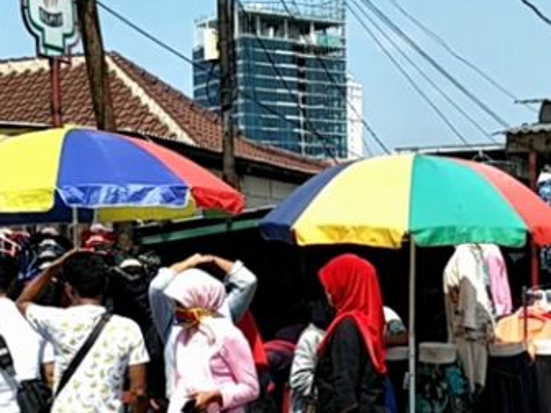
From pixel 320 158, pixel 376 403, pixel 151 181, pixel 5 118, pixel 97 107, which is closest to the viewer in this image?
pixel 376 403

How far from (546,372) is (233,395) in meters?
3.01

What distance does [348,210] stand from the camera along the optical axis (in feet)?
24.7

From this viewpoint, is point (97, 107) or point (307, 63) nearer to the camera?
point (97, 107)

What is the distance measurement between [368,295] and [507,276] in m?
3.68

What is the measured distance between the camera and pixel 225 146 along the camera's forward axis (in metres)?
18.8

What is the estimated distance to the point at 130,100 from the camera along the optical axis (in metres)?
26.0

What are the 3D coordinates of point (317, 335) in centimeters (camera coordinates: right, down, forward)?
(25, 78, 756)

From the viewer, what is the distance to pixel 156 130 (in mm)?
24856

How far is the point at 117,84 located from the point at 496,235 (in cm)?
2011

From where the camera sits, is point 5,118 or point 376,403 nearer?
point 376,403

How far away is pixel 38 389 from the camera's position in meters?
7.11

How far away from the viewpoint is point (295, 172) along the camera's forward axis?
919 inches

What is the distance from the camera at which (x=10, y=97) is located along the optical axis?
88.5 ft

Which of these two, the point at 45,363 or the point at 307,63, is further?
the point at 307,63

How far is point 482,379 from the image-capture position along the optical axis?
29.3 ft

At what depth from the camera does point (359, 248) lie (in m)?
11.0

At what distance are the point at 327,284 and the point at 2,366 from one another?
1881mm

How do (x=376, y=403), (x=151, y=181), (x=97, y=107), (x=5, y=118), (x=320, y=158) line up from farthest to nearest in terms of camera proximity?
(x=320, y=158) > (x=5, y=118) > (x=97, y=107) > (x=151, y=181) > (x=376, y=403)

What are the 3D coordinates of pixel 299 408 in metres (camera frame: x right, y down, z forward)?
(0.14, 1.19, 7.29)

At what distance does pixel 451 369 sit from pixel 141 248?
3.42 meters

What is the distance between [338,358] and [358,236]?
117 centimetres

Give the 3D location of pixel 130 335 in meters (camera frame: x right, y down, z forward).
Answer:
(-0.76, 0.67, 6.57)
